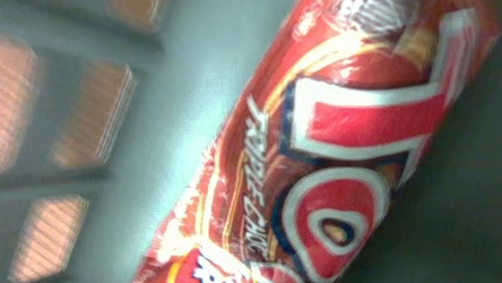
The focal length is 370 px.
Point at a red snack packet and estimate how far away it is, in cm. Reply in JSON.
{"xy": [375, 57], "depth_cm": 6.2}
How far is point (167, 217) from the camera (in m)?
0.09
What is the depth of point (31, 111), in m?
0.07
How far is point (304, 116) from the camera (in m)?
0.07
